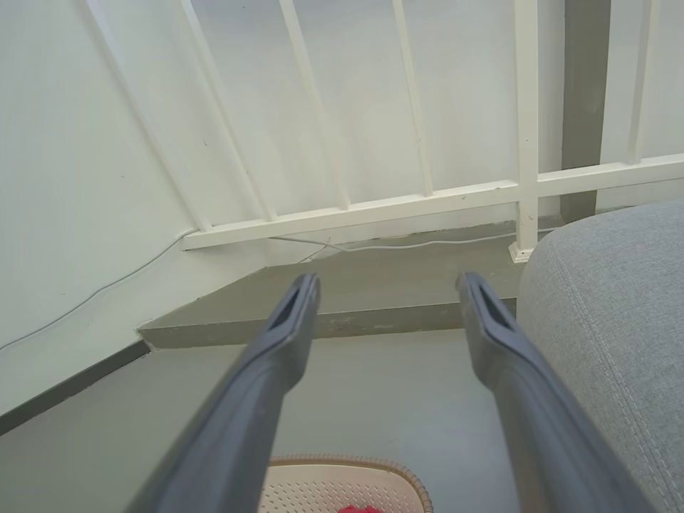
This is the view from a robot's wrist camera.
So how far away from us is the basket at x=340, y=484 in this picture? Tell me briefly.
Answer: Close to 43.5 cm.
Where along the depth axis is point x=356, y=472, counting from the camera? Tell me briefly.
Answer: Roughly 41.9 cm from the viewpoint.
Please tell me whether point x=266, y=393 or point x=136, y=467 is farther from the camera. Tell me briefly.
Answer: Probably point x=136, y=467.
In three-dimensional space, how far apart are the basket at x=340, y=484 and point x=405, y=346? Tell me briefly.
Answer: Straight line: 34.0 cm.
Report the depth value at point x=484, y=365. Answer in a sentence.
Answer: I'd say 8.2 cm.
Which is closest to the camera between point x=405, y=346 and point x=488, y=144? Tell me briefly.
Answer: Going with point x=405, y=346.
